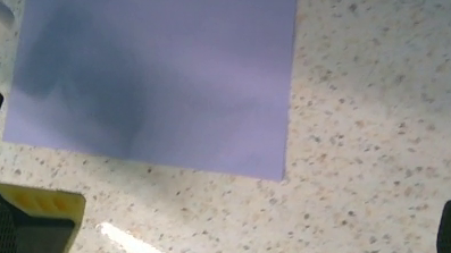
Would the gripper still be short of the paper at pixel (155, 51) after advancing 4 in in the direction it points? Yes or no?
Yes.
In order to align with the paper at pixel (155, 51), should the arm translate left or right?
left
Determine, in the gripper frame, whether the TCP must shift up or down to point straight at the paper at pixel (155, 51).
Down.
